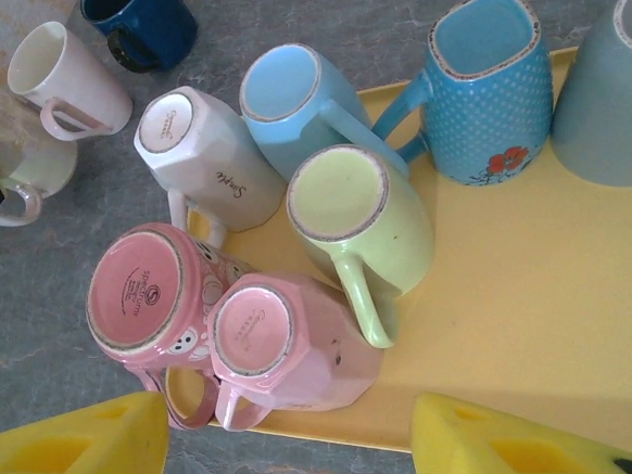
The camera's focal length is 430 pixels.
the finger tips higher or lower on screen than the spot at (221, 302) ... lower
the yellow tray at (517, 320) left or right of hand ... right
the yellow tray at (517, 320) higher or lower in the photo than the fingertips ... higher
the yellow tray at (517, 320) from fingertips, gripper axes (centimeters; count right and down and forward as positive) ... [14, 8, 15]
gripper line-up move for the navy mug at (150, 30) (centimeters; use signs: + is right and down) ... [-14, -9]
